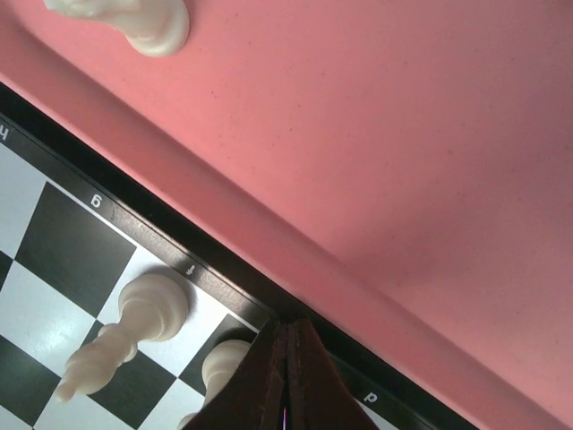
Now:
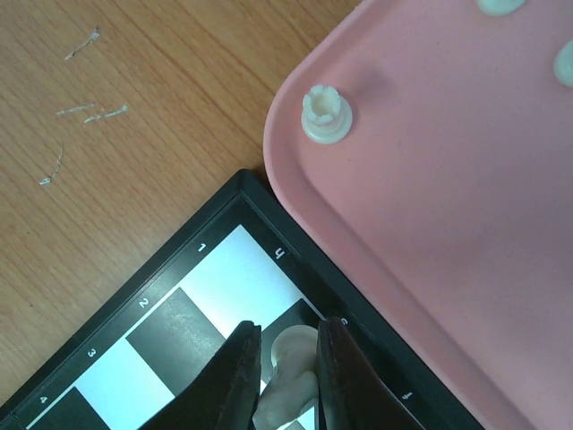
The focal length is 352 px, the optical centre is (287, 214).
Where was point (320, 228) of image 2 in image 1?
[43, 91]
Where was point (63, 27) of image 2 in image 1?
out of view
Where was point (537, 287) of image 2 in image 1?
[331, 105]
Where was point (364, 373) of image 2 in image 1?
on the gripper
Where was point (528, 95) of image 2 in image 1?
out of view
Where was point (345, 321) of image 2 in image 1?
on the gripper
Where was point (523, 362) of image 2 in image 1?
[337, 206]
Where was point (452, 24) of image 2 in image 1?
out of view
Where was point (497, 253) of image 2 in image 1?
[272, 72]
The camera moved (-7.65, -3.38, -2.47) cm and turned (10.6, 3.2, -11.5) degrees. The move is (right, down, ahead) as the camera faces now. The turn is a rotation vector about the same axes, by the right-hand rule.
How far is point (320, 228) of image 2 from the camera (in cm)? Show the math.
Match in image 1: (43, 91)
Lens distortion: small
Corrected for the turn = (43, 91) rotated by (-10.6, -3.2, 11.5) degrees = (51, 111)
Shift in x = 51 - 320 = -269 px
Pixels from centre = 51 - 287 = -236 px
Depth = (focal length * move right - pixels from centre * move ahead) / shift = (352 * (-7.65) - (-236) * (-2.47)) / (-269) = (-2692.8 - 582.92) / (-269) = -3275.72 / (-269) = 12.2 cm
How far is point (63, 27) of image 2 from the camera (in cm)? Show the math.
Match in image 1: out of view, so can't triangulate
Depth by eye ~ 14.4 cm
